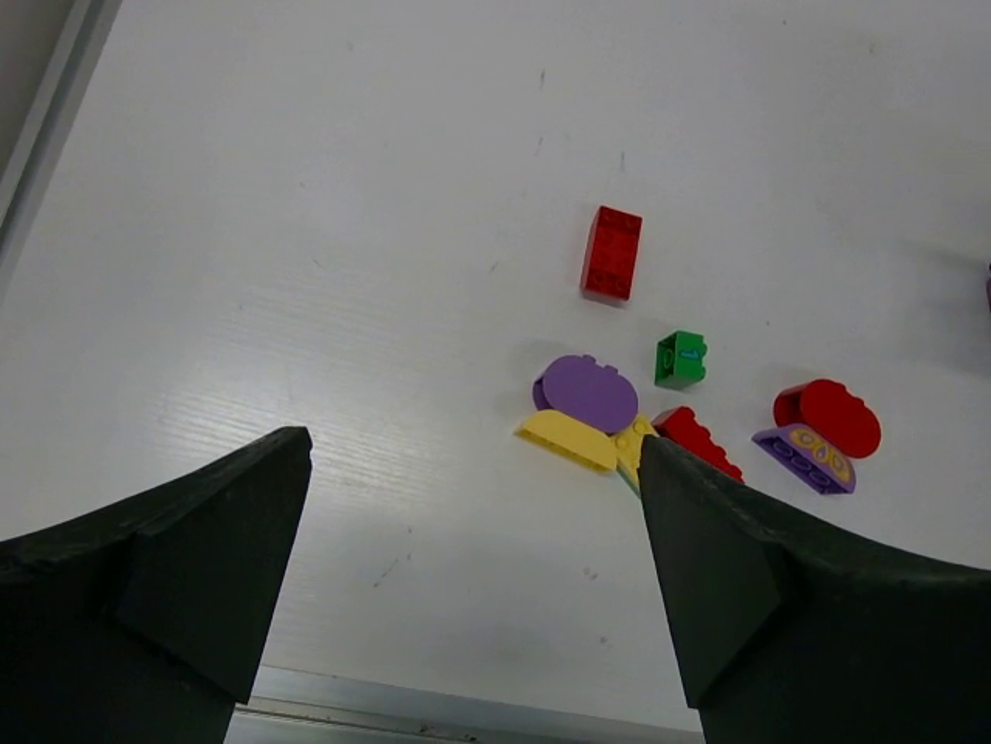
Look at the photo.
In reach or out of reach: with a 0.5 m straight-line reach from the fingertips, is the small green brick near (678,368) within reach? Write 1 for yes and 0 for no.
1
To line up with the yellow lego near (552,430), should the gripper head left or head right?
right
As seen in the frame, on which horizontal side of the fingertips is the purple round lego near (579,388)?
right
